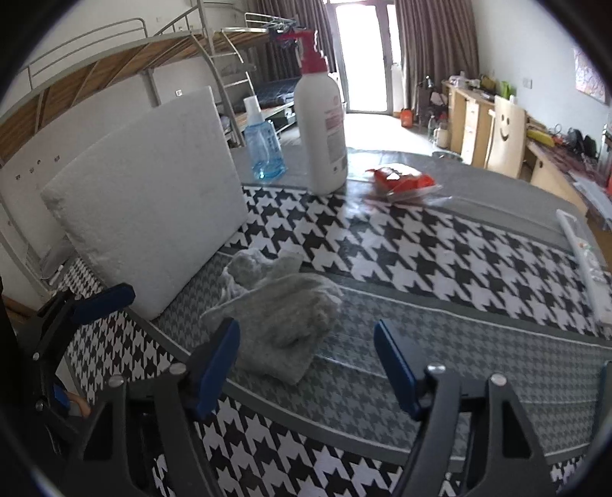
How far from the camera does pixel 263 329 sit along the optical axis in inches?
5.75

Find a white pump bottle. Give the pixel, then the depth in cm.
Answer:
(321, 126), 21.7 cm

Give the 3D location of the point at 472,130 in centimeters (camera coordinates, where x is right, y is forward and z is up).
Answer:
(115.9, 113.9, 90.6)

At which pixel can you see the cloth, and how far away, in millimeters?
(283, 317), 145 millimeters

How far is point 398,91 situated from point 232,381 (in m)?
3.895

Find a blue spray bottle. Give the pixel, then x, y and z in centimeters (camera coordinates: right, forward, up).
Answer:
(264, 149), at (-6.0, 30.6, 15.9)

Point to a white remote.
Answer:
(585,268)

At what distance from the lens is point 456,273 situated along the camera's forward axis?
6.91 inches

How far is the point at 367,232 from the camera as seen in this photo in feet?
0.743

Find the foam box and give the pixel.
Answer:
(153,199)

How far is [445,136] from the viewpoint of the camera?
1.936m

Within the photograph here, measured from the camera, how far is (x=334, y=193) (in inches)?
11.09

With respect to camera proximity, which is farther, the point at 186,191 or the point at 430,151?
the point at 430,151

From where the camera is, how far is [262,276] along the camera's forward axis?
184 mm

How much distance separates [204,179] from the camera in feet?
0.646

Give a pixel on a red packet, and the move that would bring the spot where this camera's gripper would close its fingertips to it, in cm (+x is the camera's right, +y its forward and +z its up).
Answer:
[402, 180], offset (10.7, 11.0, 12.8)

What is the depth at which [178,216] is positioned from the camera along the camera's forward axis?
0.185 m

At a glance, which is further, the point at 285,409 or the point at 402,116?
the point at 402,116

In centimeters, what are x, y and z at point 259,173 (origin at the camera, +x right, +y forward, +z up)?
(-7.2, 33.6, 13.3)

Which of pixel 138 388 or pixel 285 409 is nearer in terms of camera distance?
pixel 138 388

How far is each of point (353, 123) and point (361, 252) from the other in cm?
330.0

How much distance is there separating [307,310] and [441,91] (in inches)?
130.85

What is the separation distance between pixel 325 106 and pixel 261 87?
3.599 meters
